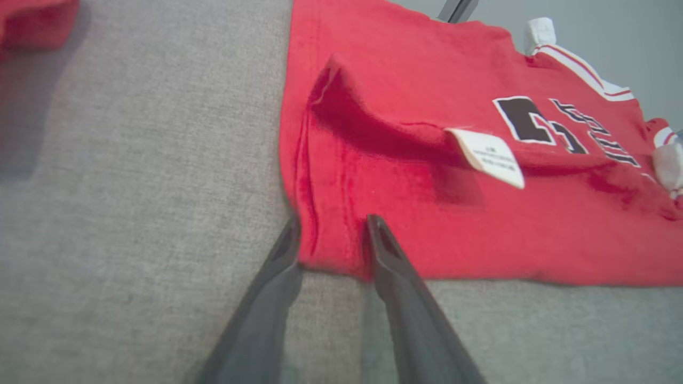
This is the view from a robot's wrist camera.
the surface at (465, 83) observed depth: 185 millimeters
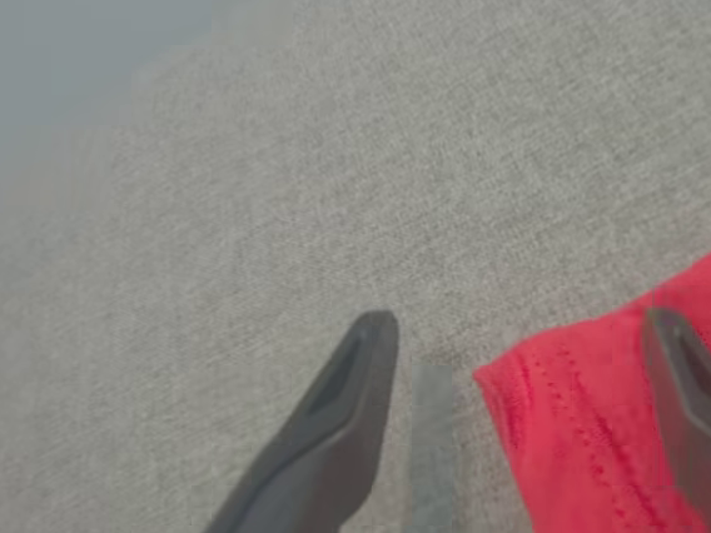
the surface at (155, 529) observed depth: 132 millimeters
